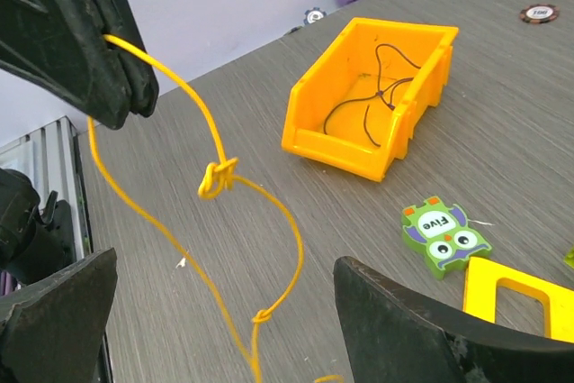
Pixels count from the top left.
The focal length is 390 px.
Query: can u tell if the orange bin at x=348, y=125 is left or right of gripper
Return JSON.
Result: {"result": "right"}
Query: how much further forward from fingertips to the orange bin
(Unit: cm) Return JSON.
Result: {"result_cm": 30.1}
